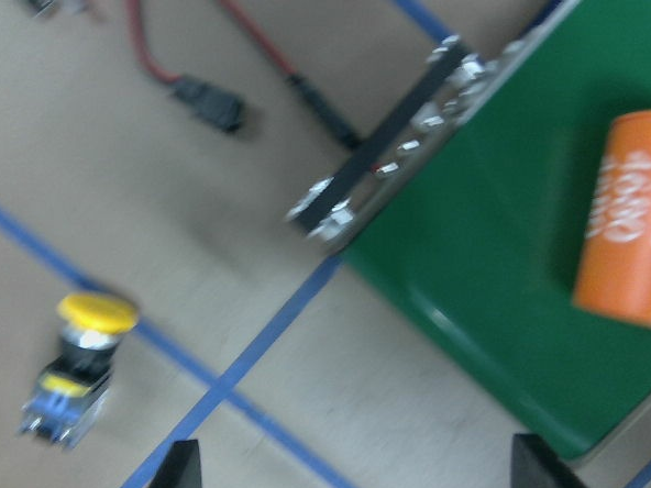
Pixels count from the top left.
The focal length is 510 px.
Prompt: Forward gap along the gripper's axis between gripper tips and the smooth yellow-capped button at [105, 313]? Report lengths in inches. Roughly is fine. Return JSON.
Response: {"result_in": 5}

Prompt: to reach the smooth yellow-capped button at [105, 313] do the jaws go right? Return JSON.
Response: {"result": false}

